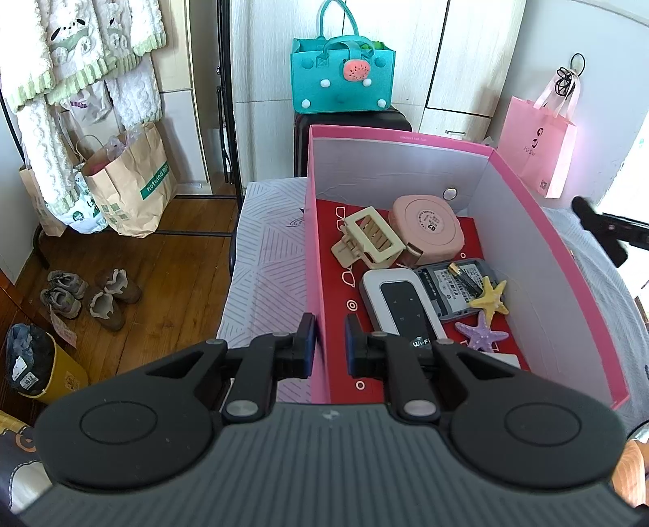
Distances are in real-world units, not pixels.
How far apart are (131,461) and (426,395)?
66 millimetres

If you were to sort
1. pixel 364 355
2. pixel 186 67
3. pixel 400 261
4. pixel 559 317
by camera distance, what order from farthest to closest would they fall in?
pixel 186 67 > pixel 400 261 > pixel 559 317 > pixel 364 355

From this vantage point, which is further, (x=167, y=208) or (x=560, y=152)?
(x=167, y=208)

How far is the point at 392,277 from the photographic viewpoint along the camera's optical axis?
0.248m

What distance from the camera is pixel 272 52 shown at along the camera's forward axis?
2.607ft

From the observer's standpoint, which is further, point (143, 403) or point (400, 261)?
point (400, 261)

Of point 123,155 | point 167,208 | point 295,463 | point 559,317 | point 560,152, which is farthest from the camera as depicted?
point 167,208

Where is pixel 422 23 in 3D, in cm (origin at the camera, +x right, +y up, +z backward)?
(31.3, 75.8, -76.2)

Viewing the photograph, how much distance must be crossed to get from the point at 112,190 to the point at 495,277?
0.989m

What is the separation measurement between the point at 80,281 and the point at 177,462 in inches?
49.61

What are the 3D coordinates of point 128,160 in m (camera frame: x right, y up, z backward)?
(-0.621, 0.284, -0.767)

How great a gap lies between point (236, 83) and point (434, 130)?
30.71 inches

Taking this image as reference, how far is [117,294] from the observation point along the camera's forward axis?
2.914 ft

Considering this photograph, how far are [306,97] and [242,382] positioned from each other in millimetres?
837

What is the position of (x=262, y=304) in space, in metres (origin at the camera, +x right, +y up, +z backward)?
(-0.058, -0.047, -0.262)

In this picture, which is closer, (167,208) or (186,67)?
(186,67)

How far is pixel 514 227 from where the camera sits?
0.848ft

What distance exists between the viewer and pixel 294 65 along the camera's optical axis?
2.223 feet

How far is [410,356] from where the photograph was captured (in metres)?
0.083

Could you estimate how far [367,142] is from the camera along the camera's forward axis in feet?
0.918

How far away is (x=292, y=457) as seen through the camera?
0.047 m

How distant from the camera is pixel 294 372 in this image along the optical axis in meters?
0.090

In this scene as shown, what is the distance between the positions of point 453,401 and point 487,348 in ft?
0.658
